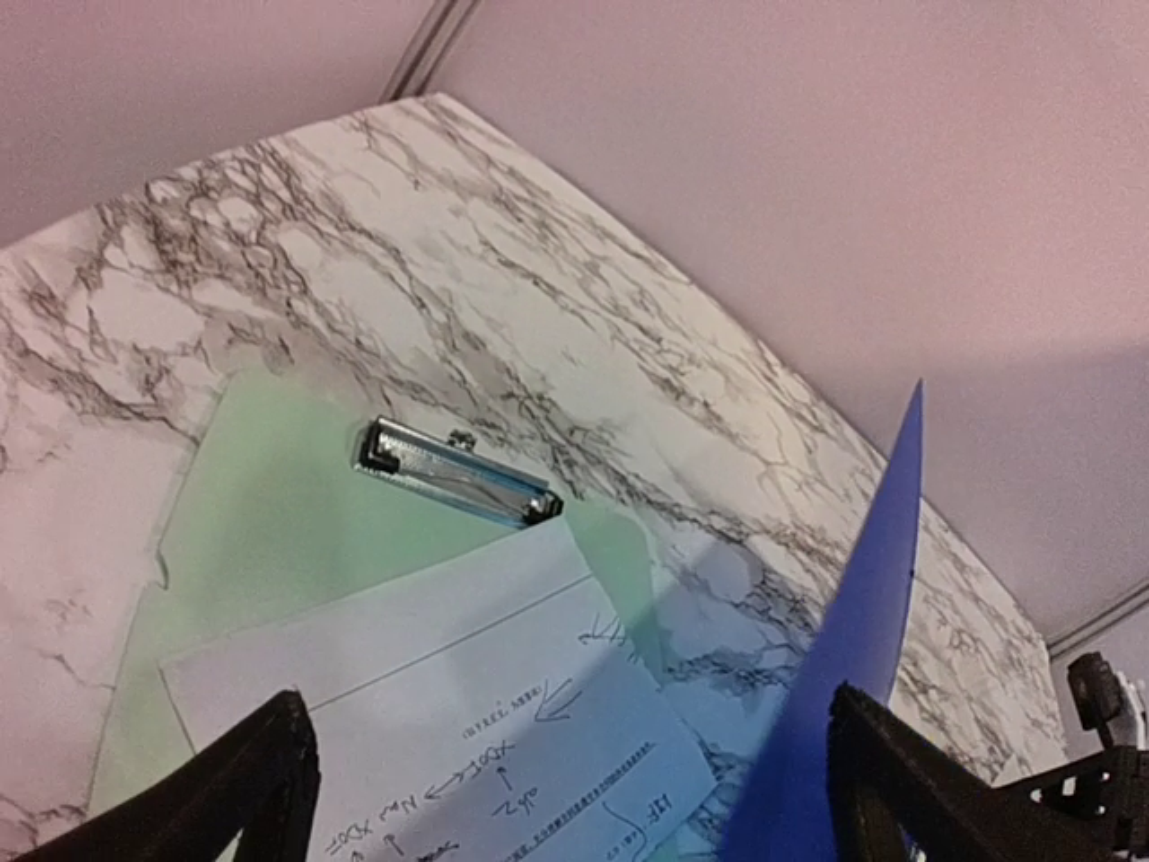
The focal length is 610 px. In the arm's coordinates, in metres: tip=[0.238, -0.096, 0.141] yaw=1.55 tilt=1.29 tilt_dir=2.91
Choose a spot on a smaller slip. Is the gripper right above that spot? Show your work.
Smaller slip: pixel (451, 719)
Going straight down, the gripper lands at: (359, 802)
Error right in the picture ~ 0.029 m
Error up in the picture ~ 0.037 m
Picture right, in the arm's axes = (cos(yaw), sin(yaw)) = (cos(1.55), sin(1.55)) = (0.021, 1.000)
Picture up, in the arm's axes = (-sin(yaw), cos(yaw)) = (-1.000, 0.021)
Move = error right * picture right + error up * picture up = 0.029 * (0.021, 1.000) + 0.037 * (-1.000, 0.021) = (-0.036, 0.030) m
Goal = tip + move = (0.238, -0.096) + (-0.036, 0.030) = (0.202, -0.066) m
Distance to move = sqrt((-0.036)**2 + 0.030**2) = 0.047 m
Lined up (within 0.02 m)? 0.047 >= 0.02, so no
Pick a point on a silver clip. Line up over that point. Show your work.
Silver clip: pixel (458, 473)
Going straight down, the gripper lands at: (359, 802)
Error right in the picture ~ 0.019 m
Error up in the picture ~ 0.146 m
Picture right, in the arm's axes = (cos(yaw), sin(yaw)) = (cos(1.55), sin(1.55)) = (0.021, 1.000)
Picture up, in the arm's axes = (-sin(yaw), cos(yaw)) = (-1.000, 0.021)
Move = error right * picture right + error up * picture up = 0.019 * (0.021, 1.000) + 0.146 * (-1.000, 0.021) = (-0.146, 0.022) m
Goal = tip + move = (0.238, -0.096) + (-0.146, 0.022) = (0.092, -0.074) m
Distance to move = sqrt((-0.146)**2 + 0.022**2) = 0.148 m
Already lined up (within 0.02 m)? 0.148 >= 0.02, so no
